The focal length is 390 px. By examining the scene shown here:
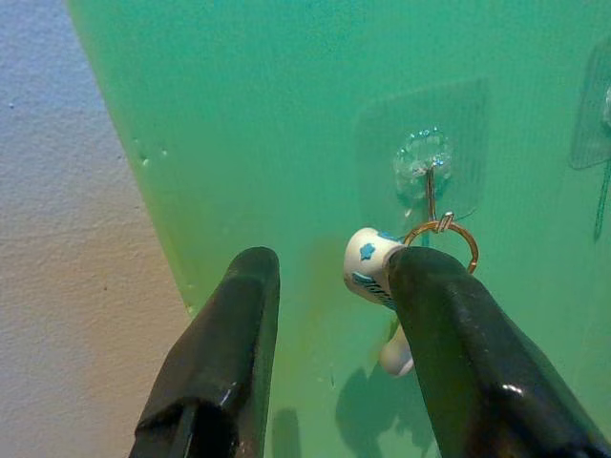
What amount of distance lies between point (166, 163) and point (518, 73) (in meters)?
0.123

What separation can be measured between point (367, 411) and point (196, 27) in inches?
7.15

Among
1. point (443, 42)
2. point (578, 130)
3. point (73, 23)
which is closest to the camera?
point (73, 23)

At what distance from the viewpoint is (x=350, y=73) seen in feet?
0.389

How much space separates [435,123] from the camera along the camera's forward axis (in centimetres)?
13.5

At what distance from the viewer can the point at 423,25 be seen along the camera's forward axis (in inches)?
4.67

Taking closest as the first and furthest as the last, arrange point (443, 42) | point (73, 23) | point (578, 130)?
1. point (73, 23)
2. point (443, 42)
3. point (578, 130)

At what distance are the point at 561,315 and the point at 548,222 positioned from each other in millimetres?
72

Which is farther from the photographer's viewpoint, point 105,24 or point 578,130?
point 578,130

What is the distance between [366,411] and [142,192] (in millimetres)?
150

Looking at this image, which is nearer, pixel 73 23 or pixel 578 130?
pixel 73 23

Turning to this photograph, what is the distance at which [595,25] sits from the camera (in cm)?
13.8

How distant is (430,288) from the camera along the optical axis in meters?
0.076

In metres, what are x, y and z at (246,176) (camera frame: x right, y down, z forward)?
(-0.019, -0.016, 0.123)

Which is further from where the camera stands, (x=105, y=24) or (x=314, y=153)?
(x=314, y=153)

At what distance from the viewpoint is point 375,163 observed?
0.134m

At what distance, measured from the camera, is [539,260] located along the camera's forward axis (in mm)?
186

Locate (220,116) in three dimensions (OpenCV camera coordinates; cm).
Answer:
(-2.6, -3.2, 11.3)

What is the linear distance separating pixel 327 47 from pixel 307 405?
15.0 cm

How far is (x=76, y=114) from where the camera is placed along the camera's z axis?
10.7 centimetres

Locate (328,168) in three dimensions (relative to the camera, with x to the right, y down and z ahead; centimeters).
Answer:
(0.7, -2.0, 13.0)

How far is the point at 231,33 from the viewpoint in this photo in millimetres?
105

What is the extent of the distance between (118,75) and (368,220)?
9.1 cm
